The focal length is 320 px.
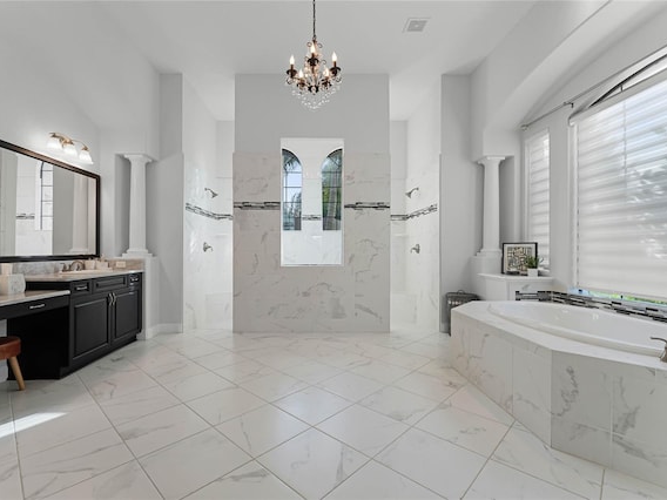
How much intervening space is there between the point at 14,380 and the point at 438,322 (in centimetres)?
439

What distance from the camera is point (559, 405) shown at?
1784 mm

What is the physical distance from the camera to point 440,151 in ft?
14.1

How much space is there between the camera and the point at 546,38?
2.92 metres

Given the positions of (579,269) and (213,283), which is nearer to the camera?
(579,269)

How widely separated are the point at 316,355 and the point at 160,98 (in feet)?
12.5

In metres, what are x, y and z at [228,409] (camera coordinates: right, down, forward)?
(-0.71, 1.07, 2.09)

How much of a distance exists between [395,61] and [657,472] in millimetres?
4116

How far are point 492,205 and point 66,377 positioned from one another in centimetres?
480

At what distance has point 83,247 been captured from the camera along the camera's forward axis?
3447mm

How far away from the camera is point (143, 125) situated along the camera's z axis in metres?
3.72

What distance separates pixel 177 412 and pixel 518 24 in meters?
4.58

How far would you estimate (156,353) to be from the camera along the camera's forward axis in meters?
3.20

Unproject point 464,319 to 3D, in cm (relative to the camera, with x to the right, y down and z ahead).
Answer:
(110, 59, 275)

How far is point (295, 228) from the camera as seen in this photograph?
5025 mm

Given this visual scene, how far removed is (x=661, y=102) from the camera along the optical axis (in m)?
2.44

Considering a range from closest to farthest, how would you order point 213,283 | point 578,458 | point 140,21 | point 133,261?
point 578,458
point 140,21
point 133,261
point 213,283

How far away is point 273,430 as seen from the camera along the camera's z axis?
1.85 m

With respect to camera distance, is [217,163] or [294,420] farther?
[217,163]

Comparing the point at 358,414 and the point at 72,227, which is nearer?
the point at 358,414

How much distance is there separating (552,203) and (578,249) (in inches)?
21.9

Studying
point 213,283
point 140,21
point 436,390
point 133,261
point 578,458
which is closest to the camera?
point 578,458

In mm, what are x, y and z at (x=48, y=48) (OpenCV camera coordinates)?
(-2628, -1856, 2786)
